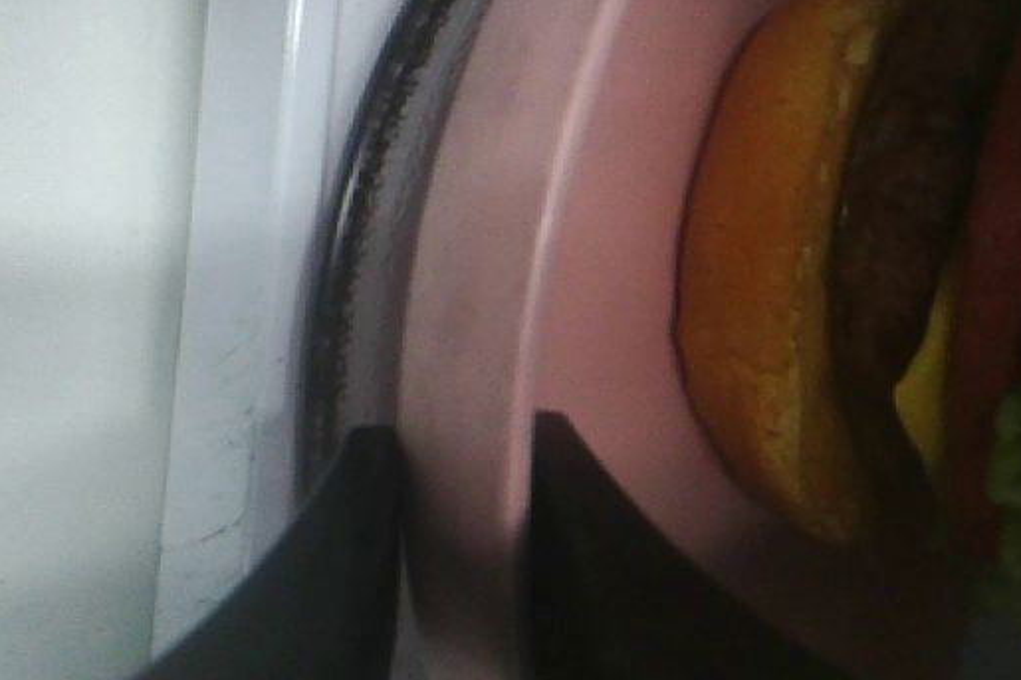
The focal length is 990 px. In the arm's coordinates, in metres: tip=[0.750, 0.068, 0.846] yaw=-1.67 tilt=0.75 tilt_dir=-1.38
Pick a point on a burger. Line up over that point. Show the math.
Burger: pixel (873, 324)
Spot straight below the gripper: (165, 364)
Offset right in the picture ~ 0.075 m
Offset up in the picture ~ 0.012 m
Picture right, in the arm's axes = (cos(yaw), sin(yaw)) = (cos(-1.67), sin(-1.67)) = (-0.099, -0.995)
Picture up, in the arm's axes = (-sin(yaw), cos(yaw)) = (0.995, -0.099)
Move = offset right * picture right + offset up * picture up = 0.075 * (-0.099, -0.995) + 0.012 * (0.995, -0.099) = (0.005, -0.076) m
New position = tip + move = (0.750, 0.068) + (0.005, -0.076) = (0.755, -0.008) m
Distance to move = sqrt(0.005**2 + (-0.076)**2) = 0.076 m
Lined up before the move (within 0.02 m)? 0.076 >= 0.02, so no
